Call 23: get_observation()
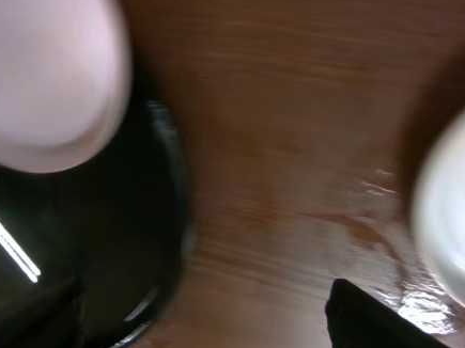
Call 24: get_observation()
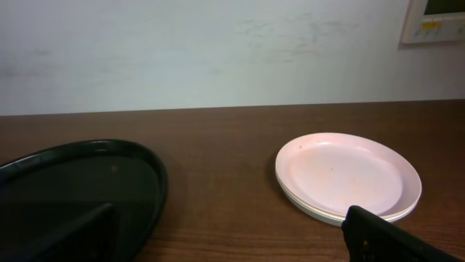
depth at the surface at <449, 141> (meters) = 0.420
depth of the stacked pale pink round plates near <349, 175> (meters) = 0.351
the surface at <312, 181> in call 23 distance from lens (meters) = 0.269
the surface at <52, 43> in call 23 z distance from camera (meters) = 0.255
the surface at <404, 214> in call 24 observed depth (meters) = 0.269
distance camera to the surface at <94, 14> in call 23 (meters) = 0.241
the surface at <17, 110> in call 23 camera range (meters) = 0.277
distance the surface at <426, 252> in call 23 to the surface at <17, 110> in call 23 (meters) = 0.343
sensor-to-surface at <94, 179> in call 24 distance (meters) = 0.399
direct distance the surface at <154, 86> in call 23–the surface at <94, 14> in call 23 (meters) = 0.066
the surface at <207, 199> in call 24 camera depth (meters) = 0.340
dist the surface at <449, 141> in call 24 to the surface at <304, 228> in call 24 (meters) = 0.346
